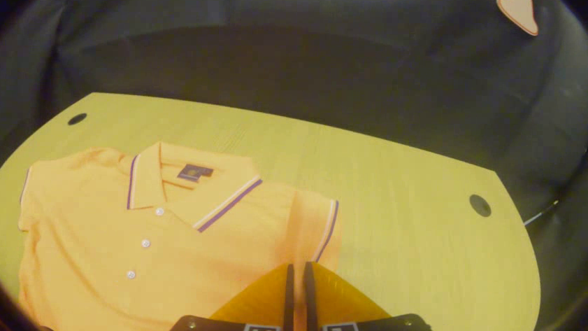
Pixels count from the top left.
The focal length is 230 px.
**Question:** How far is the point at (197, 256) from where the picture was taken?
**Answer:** about 6.6 in

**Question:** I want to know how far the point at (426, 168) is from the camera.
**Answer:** about 12.9 in

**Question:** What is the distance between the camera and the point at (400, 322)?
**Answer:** about 2.3 in

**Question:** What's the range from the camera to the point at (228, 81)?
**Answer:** about 14.7 in

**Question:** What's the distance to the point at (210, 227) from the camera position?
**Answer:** about 7.7 in

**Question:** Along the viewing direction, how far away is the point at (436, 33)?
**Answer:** about 9.9 in

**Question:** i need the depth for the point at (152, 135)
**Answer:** about 12.1 in

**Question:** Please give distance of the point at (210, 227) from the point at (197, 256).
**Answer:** about 1.4 in

